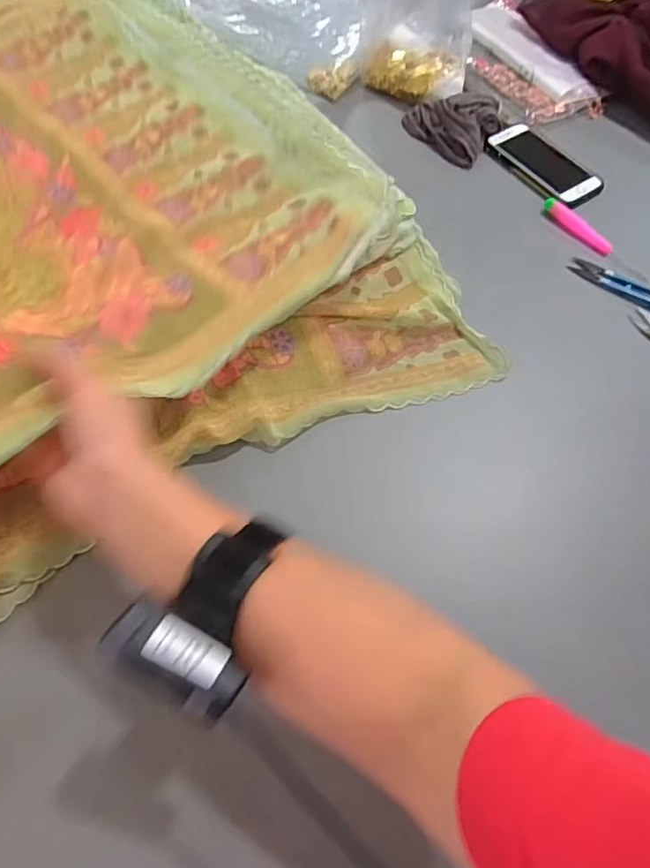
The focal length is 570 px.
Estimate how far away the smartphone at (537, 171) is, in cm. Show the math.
Edges: (496, 132), (590, 200)
Physical size parallel to the image plane ≈ 13.5 cm
Apparent size = √((590 − 496)² + (200 − 132)²) = 116 px
Depth = focal length × physical size / apparent size = 570 × 13.5 / 116 = 66.3 cm
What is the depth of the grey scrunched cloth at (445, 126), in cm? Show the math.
Edges: (407, 110), (477, 159)
Physical size parallel to the image plane ≈ 10.1 cm
Apparent size = √((477 − 407)² + (159 − 110)²) = 85 px
Depth = focal length × physical size / apparent size = 570 × 10.1 / 85 = 67.7 cm
